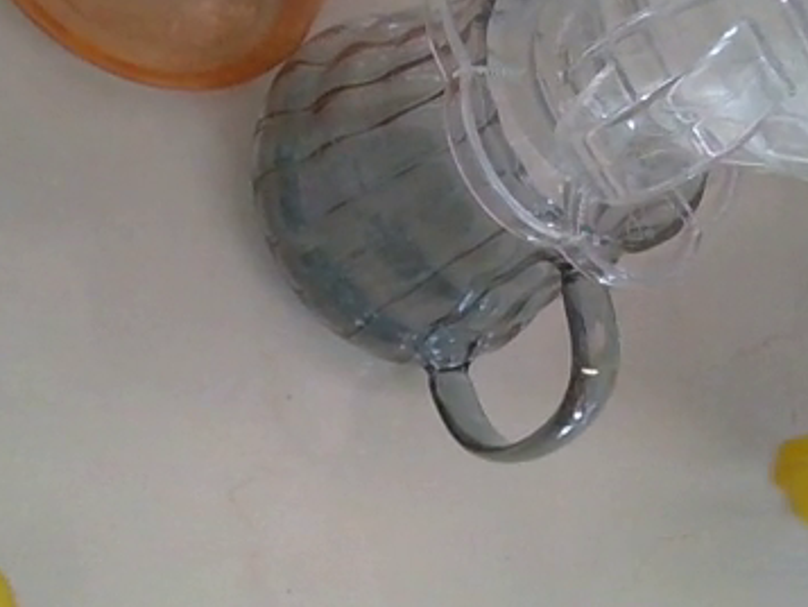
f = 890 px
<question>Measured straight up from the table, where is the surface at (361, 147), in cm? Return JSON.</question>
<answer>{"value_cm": 5.7}</answer>
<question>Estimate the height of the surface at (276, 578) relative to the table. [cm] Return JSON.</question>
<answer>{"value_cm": 0.0}</answer>
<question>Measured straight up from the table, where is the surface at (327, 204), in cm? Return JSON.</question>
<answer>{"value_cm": 4.1}</answer>
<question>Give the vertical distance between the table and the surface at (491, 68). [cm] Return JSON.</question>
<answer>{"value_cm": 9.8}</answer>
